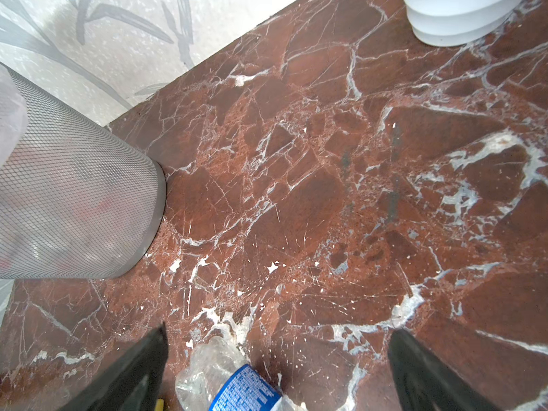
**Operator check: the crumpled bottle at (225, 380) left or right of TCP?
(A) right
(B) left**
(B) left

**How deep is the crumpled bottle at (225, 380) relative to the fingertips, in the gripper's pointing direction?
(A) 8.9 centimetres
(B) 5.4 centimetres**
(B) 5.4 centimetres

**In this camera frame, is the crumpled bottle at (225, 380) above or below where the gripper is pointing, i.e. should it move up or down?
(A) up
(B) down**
(B) down

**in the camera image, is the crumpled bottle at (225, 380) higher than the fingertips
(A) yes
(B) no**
(B) no

